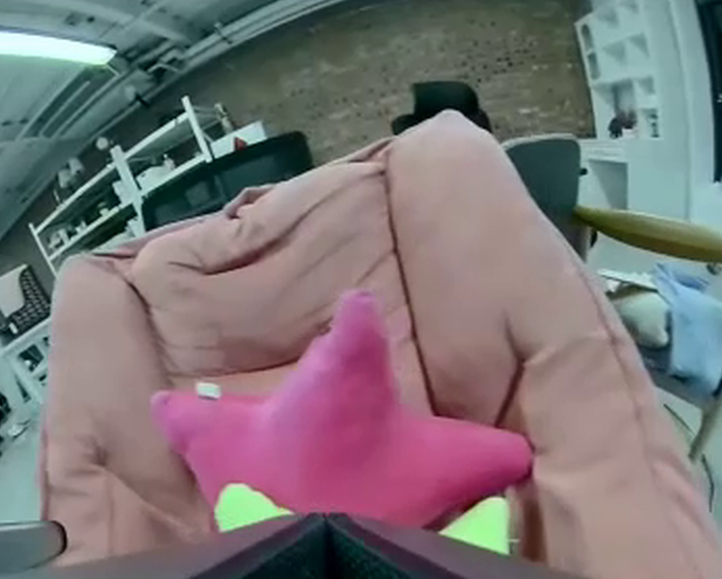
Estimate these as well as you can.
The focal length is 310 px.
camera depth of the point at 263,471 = 208 millimetres.
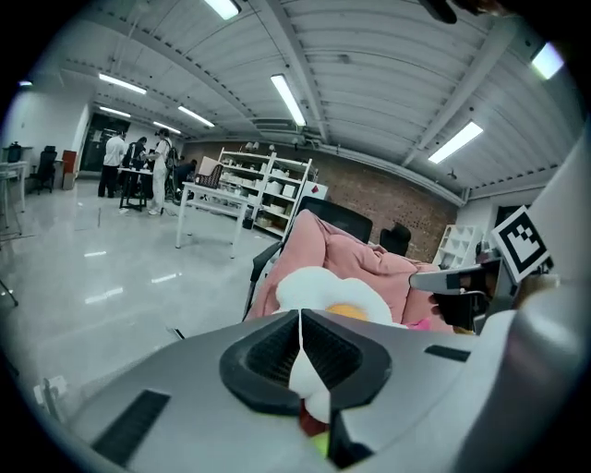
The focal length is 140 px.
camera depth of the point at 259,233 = 3217 millimetres.
